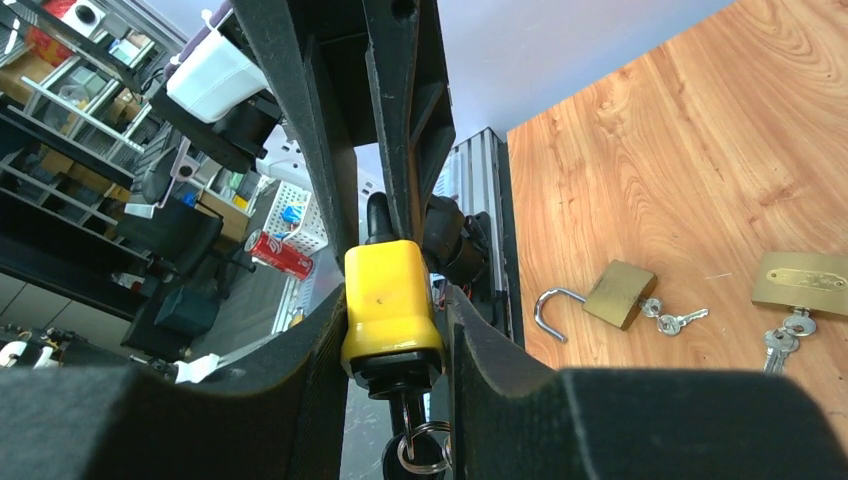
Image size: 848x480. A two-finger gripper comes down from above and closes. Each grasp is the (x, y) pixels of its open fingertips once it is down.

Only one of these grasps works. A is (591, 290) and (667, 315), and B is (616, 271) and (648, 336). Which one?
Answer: A

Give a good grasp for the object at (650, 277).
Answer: [[606, 333], [647, 266]]

